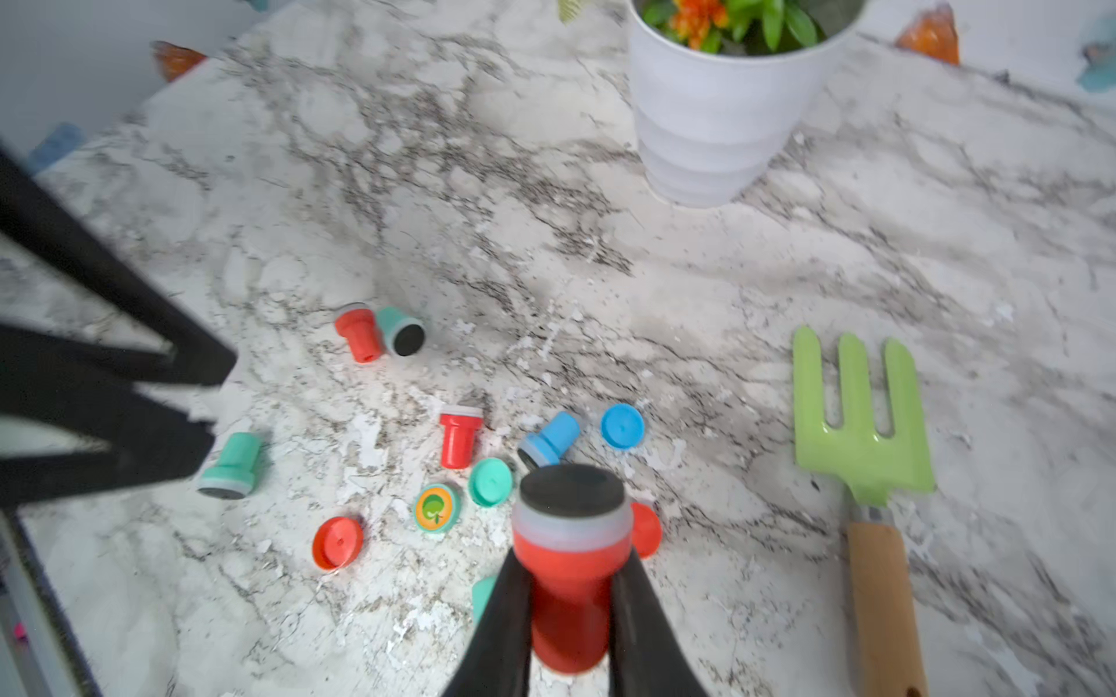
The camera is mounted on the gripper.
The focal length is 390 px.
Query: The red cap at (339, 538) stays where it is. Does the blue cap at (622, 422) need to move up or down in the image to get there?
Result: Down
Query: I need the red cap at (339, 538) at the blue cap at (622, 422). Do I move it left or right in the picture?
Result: Right
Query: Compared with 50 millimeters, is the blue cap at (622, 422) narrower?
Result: Yep
